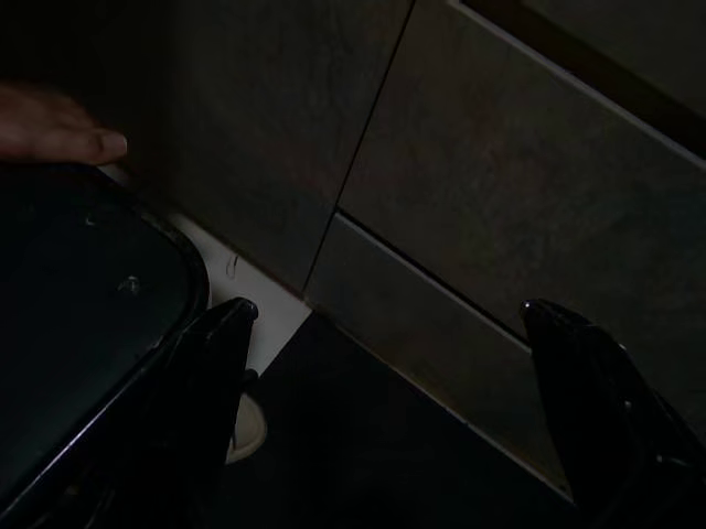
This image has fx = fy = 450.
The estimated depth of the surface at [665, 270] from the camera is 0.311 m.
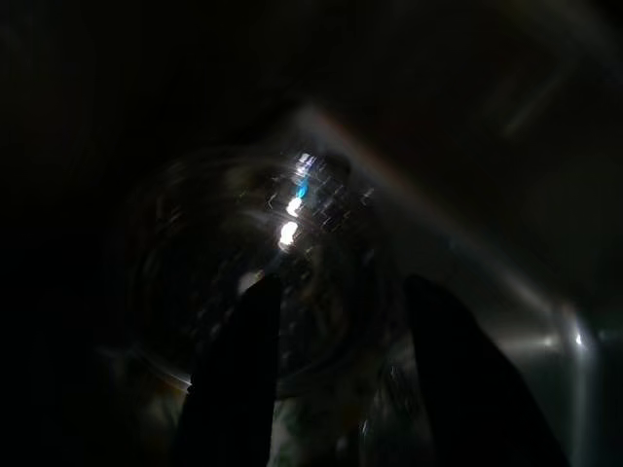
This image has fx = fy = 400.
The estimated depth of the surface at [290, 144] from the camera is 0.362 m.
